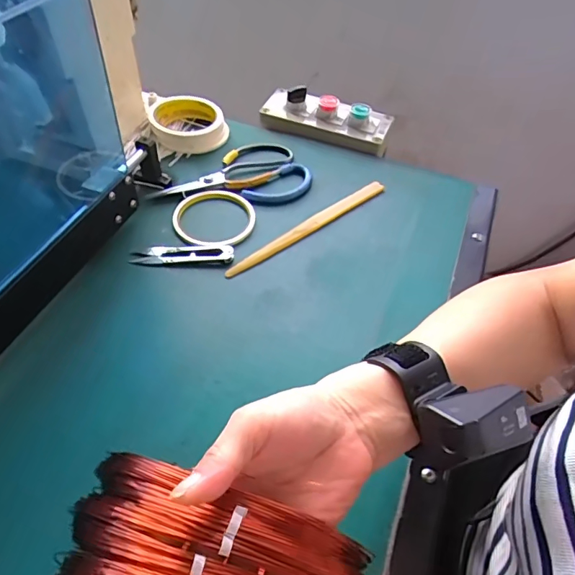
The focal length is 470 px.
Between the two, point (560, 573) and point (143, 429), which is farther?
point (143, 429)

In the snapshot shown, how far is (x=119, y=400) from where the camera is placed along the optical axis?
1.287 feet

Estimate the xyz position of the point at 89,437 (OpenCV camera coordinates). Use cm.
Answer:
(-15.7, 11.9, 37.1)

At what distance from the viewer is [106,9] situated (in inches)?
19.76

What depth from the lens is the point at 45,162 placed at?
561 millimetres

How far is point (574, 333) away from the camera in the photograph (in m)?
0.313

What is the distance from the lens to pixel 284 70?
119.6 cm

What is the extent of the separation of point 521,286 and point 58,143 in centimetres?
52.4

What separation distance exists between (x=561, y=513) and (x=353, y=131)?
0.512 m

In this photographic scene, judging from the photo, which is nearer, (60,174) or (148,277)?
(148,277)

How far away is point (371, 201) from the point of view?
1.838 feet

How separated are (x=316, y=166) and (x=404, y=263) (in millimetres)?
175

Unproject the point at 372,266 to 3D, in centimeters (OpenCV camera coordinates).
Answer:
(9.3, -2.2, 51.1)

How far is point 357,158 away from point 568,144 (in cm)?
68.1

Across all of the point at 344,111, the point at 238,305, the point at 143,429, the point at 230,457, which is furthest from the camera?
the point at 344,111

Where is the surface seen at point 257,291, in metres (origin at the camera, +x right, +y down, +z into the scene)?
(-0.029, 0.004, 0.460)

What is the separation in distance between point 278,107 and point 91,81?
24.8cm

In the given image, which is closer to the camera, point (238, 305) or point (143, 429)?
point (143, 429)

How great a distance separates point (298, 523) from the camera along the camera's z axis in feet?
0.771

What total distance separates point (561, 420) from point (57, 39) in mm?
534

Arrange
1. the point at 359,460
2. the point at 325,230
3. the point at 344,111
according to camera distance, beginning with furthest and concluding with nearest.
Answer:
the point at 344,111
the point at 325,230
the point at 359,460

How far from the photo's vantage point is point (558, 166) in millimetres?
1086

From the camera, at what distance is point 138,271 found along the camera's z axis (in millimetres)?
472
